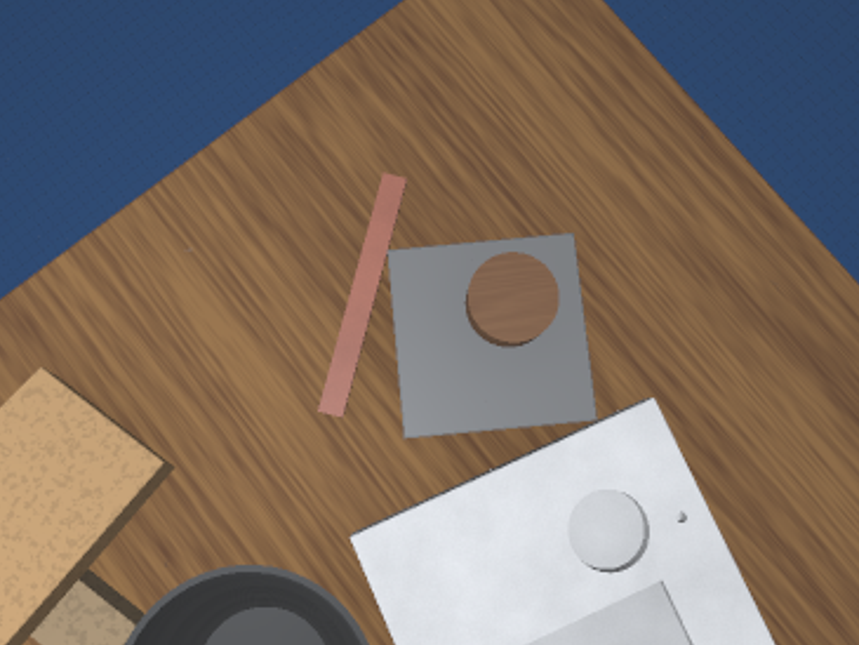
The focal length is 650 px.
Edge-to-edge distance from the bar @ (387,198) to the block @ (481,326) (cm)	0.7
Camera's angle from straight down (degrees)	9
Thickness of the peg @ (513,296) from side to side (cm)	3.3
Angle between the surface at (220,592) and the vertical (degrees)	36
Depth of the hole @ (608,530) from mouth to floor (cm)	0.7
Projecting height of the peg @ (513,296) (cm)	1.5
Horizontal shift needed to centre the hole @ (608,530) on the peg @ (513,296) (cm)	10.4
